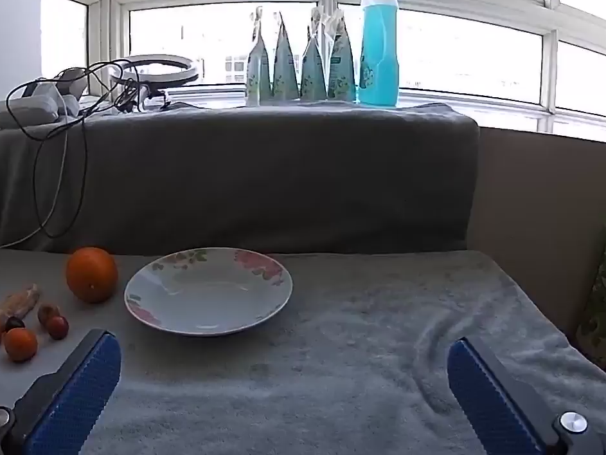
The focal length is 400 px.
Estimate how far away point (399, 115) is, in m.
0.510
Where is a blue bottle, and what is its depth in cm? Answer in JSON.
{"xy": [380, 70], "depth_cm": 76.6}
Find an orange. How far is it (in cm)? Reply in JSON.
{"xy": [91, 273], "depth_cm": 40.2}
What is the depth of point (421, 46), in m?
1.208
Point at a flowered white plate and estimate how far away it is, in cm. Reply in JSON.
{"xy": [213, 291], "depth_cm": 44.5}
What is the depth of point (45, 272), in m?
0.479
